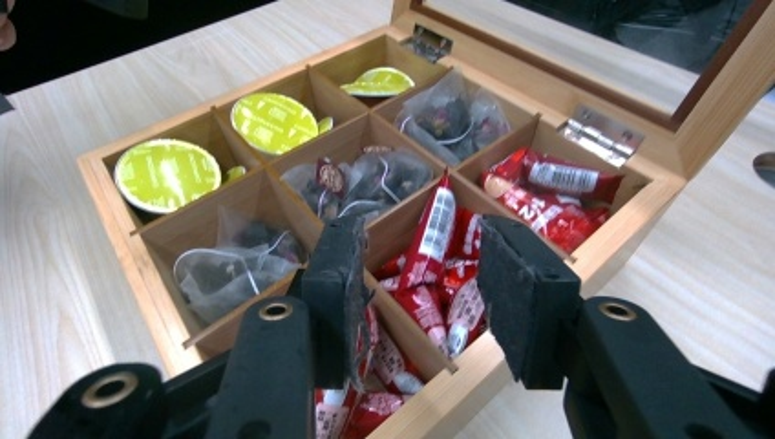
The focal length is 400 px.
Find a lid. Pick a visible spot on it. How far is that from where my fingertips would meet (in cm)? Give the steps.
Where the fingertips would meet: pixel (418, 242), depth ≈ 11.2 cm
Lid: pixel (169, 171), depth ≈ 22.3 cm
Ahead = object depth - fingertip depth = 22.3 - 11.2 = 11.1 cm
Right of the fingertips ≈ -13.2 cm
Down from the fingertips ≈ -3.4 cm
Total distance = √(ahead² + right² + down²) = √(11.1² + (-13.2)² + (-3.4)²) = 17.6 cm
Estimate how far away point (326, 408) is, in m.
0.137
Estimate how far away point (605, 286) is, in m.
0.238
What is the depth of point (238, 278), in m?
0.182
